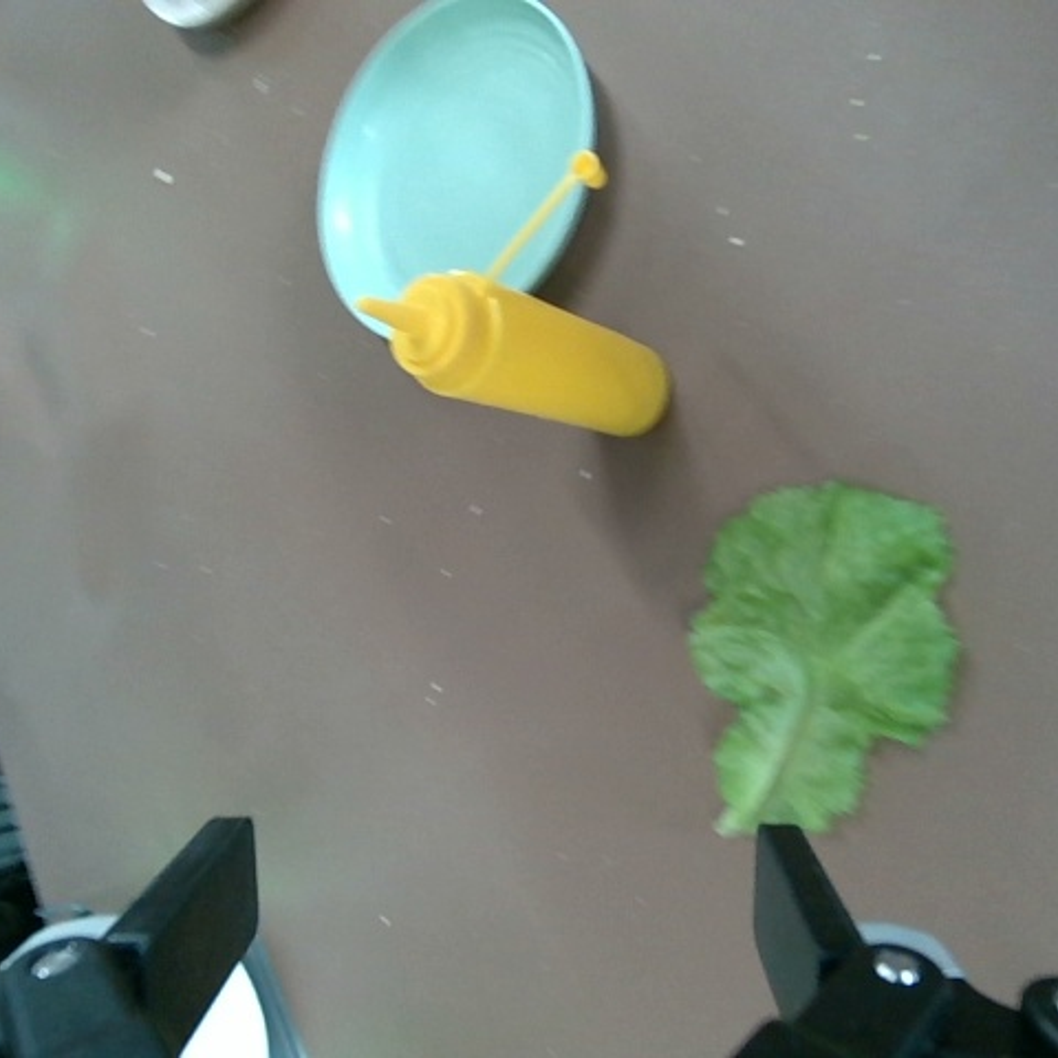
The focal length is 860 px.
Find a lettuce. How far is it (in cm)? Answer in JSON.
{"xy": [821, 633], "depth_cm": 37.1}
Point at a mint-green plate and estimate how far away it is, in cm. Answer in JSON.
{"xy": [463, 120], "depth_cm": 49.8}
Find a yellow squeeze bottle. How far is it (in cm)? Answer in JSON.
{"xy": [483, 342], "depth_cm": 31.3}
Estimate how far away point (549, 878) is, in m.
0.454
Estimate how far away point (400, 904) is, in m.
0.513
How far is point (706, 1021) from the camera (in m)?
0.403
